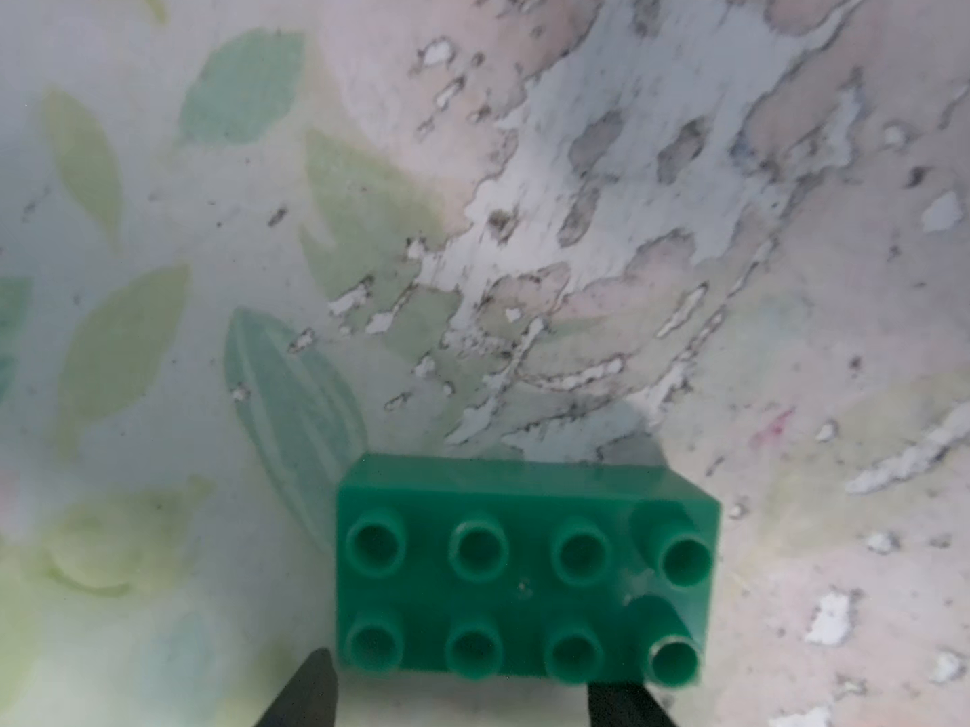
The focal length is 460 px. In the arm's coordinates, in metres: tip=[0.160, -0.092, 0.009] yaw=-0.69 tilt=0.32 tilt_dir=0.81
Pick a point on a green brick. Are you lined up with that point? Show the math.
Green brick: pixel (509, 568)
Going straight down, the gripper lands at: (461, 649)
Error right in the picture ≈ 0.008 m
Error up in the picture ≈ 0.027 m
Picture right, in the arm's axes = (cos(yaw), sin(yaw)) = (cos(-0.69), sin(-0.69)) = (0.771, -0.637)
Picture up, in the arm's axes = (-sin(yaw), cos(yaw)) = (0.637, 0.771)
Move = error right · picture right + error up · picture up = 0.008 · (0.771, -0.637) + 0.027 · (0.637, 0.771) = (0.023, 0.016) m
Goal = tip + move = (0.160, -0.092) + (0.023, 0.016) = (0.183, -0.076) m
Length of the move = √(0.023² + 0.016²) = 0.028 m
Lined up (within 0.02 m)? 0.028 ≥ 0.02, so no
